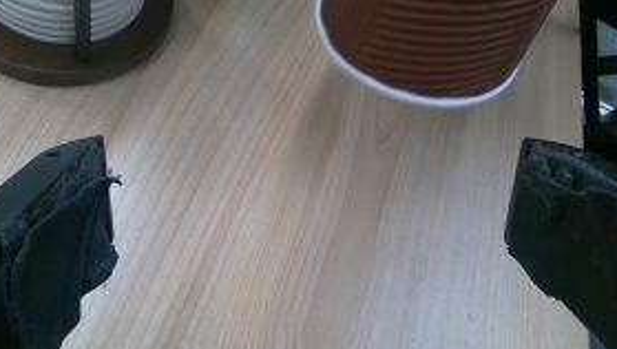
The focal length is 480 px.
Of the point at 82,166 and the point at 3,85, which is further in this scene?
the point at 3,85

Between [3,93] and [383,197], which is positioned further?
[383,197]

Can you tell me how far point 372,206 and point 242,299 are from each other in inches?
3.19

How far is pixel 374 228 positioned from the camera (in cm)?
23.5

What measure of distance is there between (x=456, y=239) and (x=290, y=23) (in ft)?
0.493

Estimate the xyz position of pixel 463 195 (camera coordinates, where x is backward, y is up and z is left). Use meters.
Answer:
(-0.264, -0.011, -0.081)

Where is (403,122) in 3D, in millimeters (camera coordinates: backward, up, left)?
(-273, 29, -52)

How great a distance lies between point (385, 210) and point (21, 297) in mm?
194

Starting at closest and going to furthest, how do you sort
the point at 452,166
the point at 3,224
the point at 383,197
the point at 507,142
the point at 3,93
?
the point at 3,224, the point at 3,93, the point at 383,197, the point at 452,166, the point at 507,142

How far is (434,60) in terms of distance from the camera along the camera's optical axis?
0.166 m

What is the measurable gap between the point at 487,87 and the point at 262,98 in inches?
4.39

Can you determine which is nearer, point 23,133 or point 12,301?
point 12,301

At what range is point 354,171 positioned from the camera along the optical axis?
0.808 ft

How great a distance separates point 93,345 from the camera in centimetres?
16.9

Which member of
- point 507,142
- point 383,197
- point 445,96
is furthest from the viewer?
point 507,142

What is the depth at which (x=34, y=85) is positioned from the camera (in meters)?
0.204

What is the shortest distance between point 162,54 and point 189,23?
1.08 inches

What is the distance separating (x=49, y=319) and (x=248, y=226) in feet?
0.455

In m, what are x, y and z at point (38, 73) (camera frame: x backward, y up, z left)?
(-0.199, 0.044, 0.119)

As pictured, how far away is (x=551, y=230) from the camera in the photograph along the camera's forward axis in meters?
0.080

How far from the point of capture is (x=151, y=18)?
229 millimetres

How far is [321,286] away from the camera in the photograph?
0.212m

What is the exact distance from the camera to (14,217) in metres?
0.065
